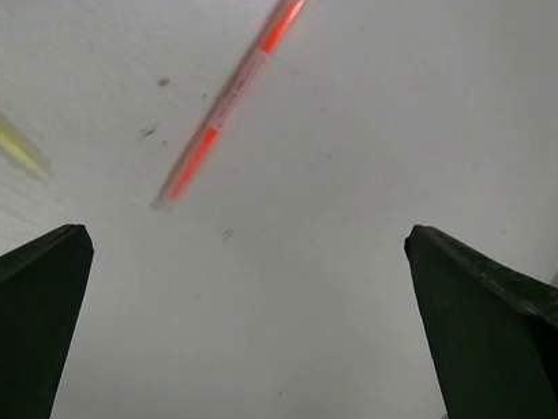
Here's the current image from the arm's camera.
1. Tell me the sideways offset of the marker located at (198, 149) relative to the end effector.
left 32 millimeters
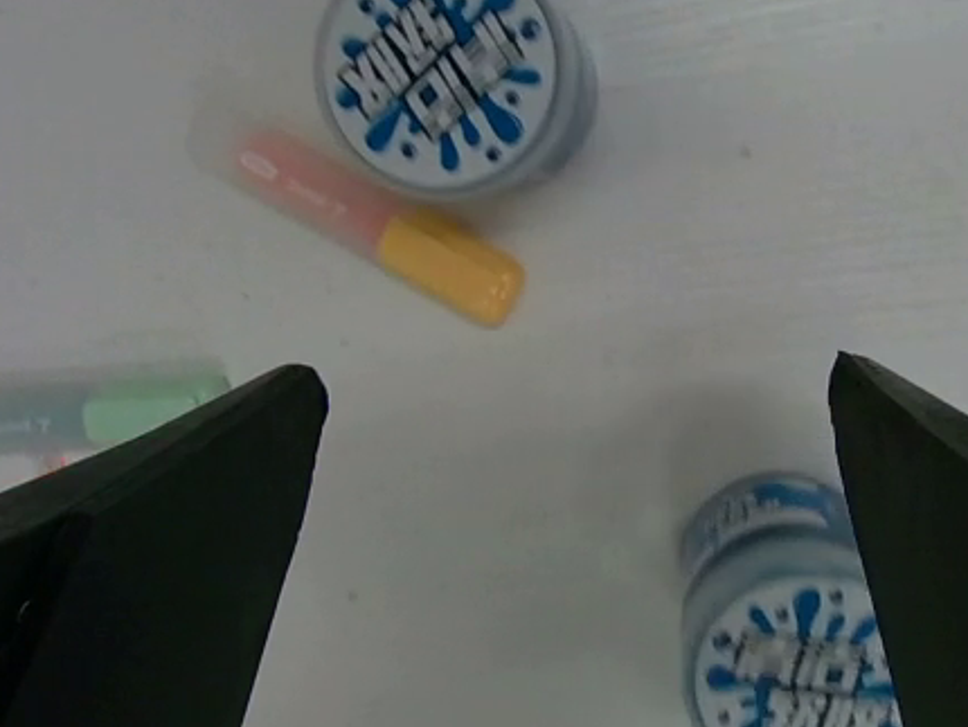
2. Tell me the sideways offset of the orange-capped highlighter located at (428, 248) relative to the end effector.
left 49 millimeters
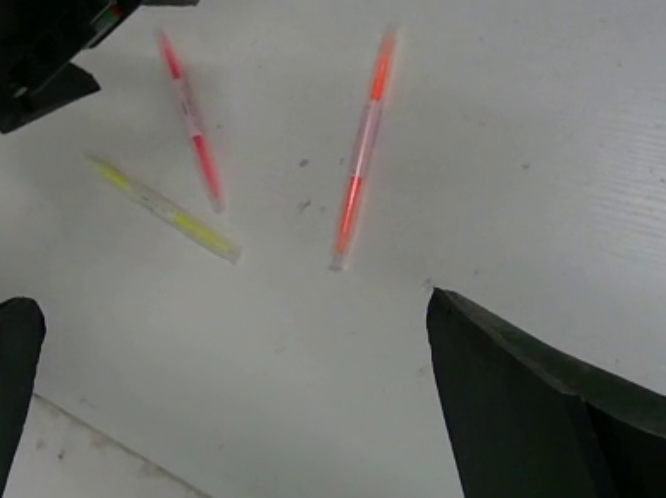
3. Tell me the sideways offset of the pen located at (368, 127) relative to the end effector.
right 73 millimeters
